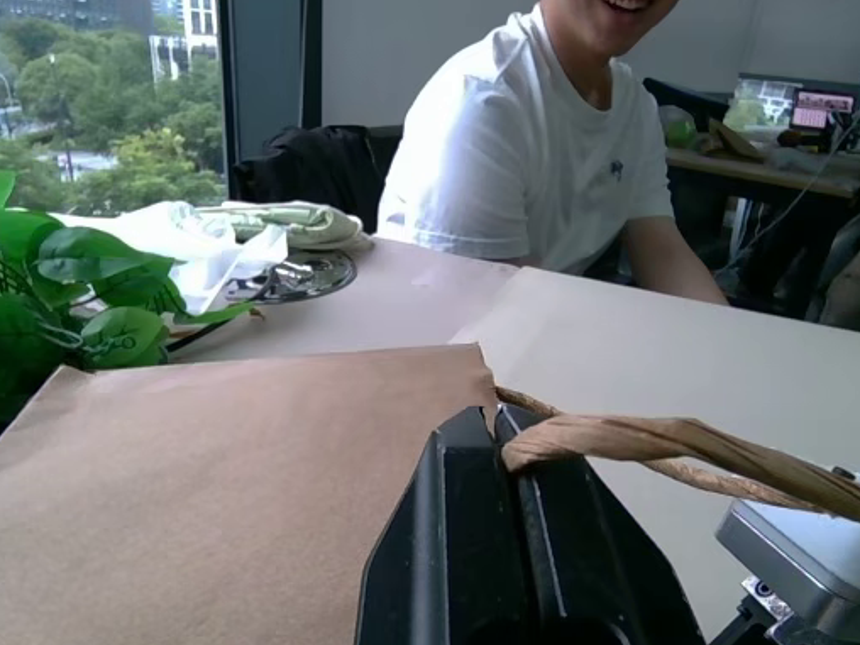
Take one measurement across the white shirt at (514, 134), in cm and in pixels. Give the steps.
Real size ~ 36.7 cm
Edges: (411, 109), (666, 173)
Apparent size = sqrt((666 - 411)**2 + (173 - 109)**2) = 263 px
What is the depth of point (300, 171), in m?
0.909
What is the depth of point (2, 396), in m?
0.370
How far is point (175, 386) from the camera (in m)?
0.203
